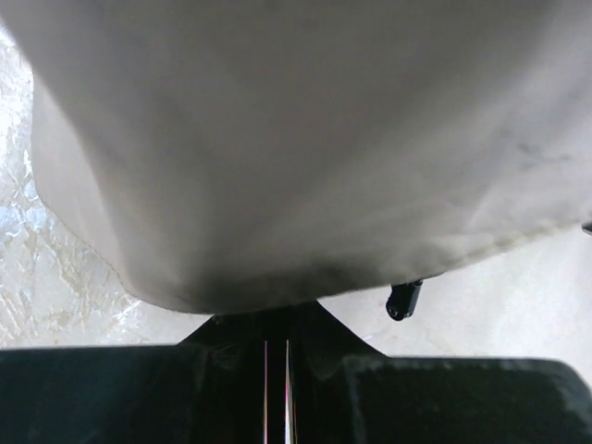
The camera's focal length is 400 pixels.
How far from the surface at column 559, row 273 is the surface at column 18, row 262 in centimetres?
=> 41.1cm
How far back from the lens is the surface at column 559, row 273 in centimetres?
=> 35.7cm
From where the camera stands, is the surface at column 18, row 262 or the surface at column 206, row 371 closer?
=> the surface at column 206, row 371
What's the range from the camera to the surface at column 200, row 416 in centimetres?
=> 3.1cm
